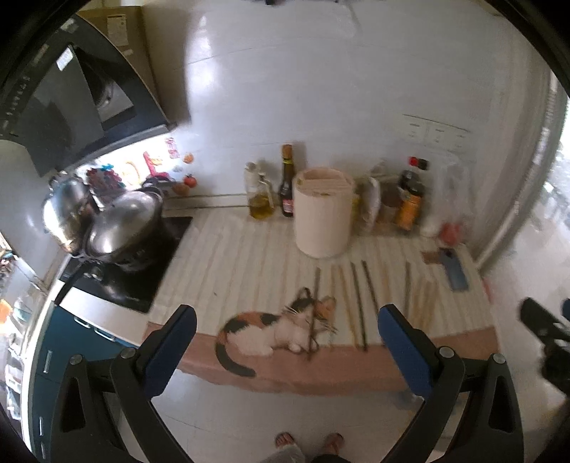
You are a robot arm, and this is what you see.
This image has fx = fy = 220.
Is the black cooktop more than 200 cm from where the picture was taken?

no

